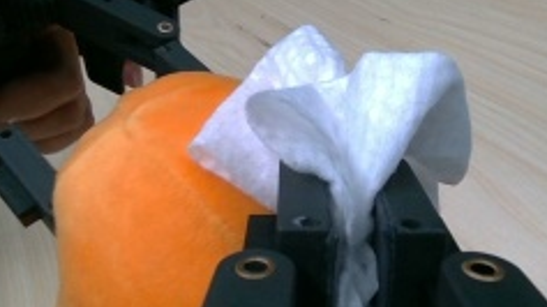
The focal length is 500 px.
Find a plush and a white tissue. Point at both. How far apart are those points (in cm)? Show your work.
Plush: pixel (151, 215), depth ≈ 9.2 cm
White tissue: pixel (315, 116), depth ≈ 9.3 cm
Offset in the image plane ≈ 3.5 cm
Depth offset = 9.3 - 9.2 = 0.1 cm
Total distance = √(offset in the image plane² + depth offset²) = √(3.5² + 0.1²) = 3.5 cm
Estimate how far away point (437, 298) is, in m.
0.070
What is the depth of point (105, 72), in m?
0.208
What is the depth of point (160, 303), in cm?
8.8
